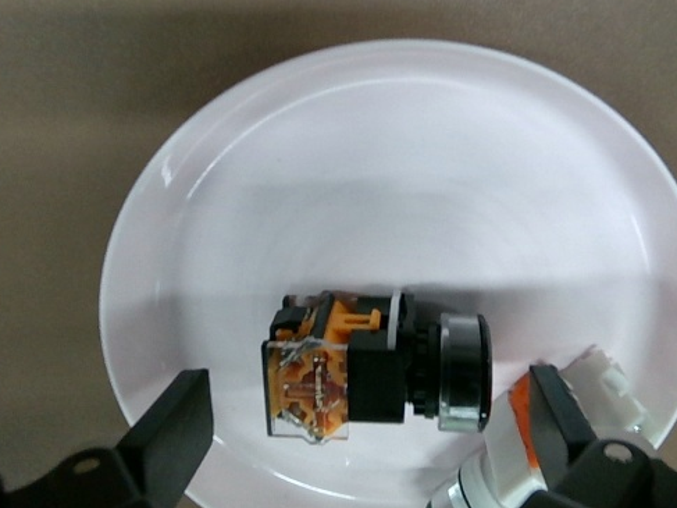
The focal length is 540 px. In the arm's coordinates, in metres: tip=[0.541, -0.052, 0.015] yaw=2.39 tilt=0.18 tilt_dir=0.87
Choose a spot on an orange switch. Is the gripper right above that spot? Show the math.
Orange switch: at (360, 366)
Going straight down, the gripper lands at: (369, 376)
Error right in the picture ≈ -0.002 m
Error up in the picture ≈ 0.009 m
Picture right, in the arm's axes = (cos(yaw), sin(yaw)) = (cos(2.39), sin(2.39)) = (-0.731, 0.683)
Picture up, in the arm's axes = (-sin(yaw), cos(yaw)) = (-0.683, -0.731)
Move = error right * picture right + error up * picture up = -0.002 * (-0.731, 0.683) + 0.009 * (-0.683, -0.731) = (-0.005, -0.008) m
New position = tip + move = (0.541, -0.052) + (-0.005, -0.008) = (0.536, -0.060) m
Length of the move = sqrt((-0.005)^2 + (-0.008)^2) = 0.009 m
Lined up (within 0.02 m)? 0.009 < 0.02, so yes
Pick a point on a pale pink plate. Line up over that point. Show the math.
Pale pink plate: at (416, 178)
Going straight down, the gripper lands at: (369, 376)
Error right in the picture ≈ 0.015 m
Error up in the picture ≈ 0.057 m
Picture right, in the arm's axes = (cos(yaw), sin(yaw)) = (cos(2.39), sin(2.39)) = (-0.731, 0.683)
Picture up, in the arm's axes = (-sin(yaw), cos(yaw)) = (-0.683, -0.731)
Move = error right * picture right + error up * picture up = 0.015 * (-0.731, 0.683) + 0.057 * (-0.683, -0.731) = (-0.050, -0.031) m
New position = tip + move = (0.541, -0.052) + (-0.050, -0.031) = (0.491, -0.083) m
Length of the move = sqrt((-0.050)^2 + (-0.031)^2) = 0.059 m
Lined up already (within 0.02 m)? 0.059 >= 0.02, so no
